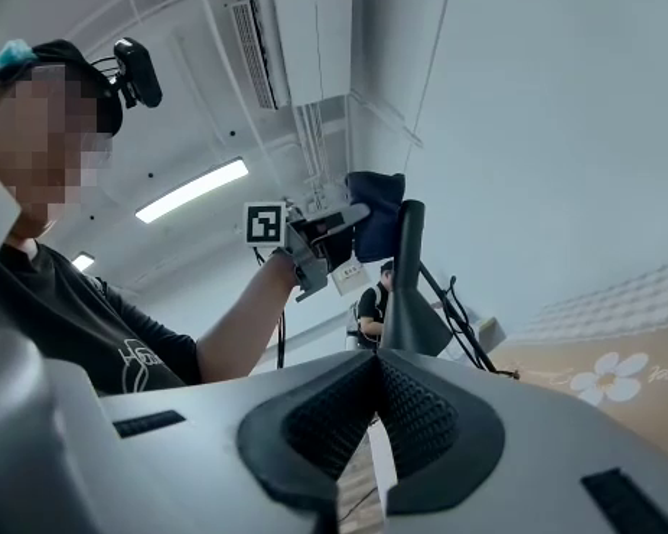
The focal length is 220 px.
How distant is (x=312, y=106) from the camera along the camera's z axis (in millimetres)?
1789

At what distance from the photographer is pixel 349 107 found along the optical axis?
186.9cm

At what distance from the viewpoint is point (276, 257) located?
0.348 metres

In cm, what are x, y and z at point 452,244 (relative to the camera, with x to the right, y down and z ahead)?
(90.7, -16.1, 151.0)

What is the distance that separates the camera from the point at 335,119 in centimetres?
207.0

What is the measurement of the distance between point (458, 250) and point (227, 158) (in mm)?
2535

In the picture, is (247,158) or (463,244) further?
(247,158)

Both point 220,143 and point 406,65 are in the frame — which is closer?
point 406,65

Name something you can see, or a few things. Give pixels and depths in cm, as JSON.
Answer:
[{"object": "cloth", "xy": [375, 197], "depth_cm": 33.0}]

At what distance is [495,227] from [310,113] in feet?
6.338

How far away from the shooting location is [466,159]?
974 mm

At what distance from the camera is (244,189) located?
262.9 cm

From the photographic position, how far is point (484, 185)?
3.096 ft

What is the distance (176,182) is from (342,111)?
2059 millimetres

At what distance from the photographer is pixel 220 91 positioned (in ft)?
5.237

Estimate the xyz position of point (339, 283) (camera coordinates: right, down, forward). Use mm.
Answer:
(72, 221, 2902)

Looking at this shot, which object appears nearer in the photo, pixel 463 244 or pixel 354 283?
pixel 463 244

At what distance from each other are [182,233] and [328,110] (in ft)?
8.168
